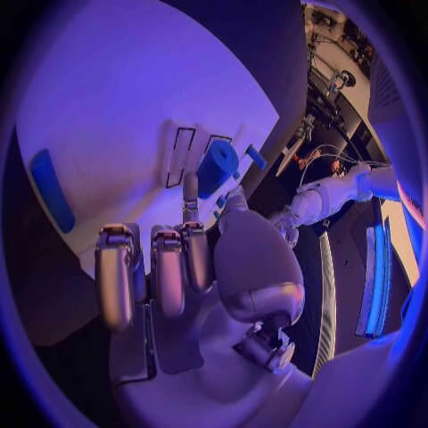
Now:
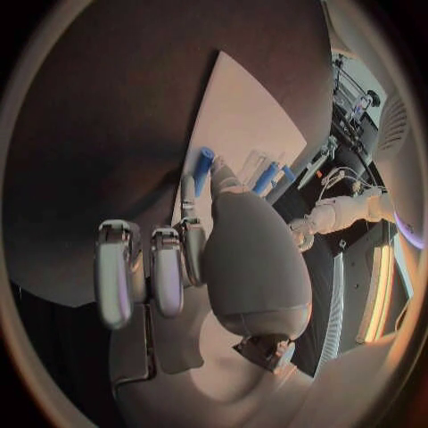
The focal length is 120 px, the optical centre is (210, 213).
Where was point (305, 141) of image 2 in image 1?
[277, 114]
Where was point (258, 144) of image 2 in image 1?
[174, 107]
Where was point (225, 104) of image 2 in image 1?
out of view
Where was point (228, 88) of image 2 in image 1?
out of view
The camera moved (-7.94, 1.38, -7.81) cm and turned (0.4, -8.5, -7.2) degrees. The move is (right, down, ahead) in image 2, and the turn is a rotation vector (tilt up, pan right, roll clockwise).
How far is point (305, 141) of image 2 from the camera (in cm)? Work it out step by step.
Same point in image 1: (277, 114)
Lens distortion: too large to triangulate
Depth ≈ 26.6 cm
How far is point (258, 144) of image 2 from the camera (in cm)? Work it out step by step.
Same point in image 1: (174, 107)
Lens distortion: too large to triangulate
Depth ≈ 16.1 cm
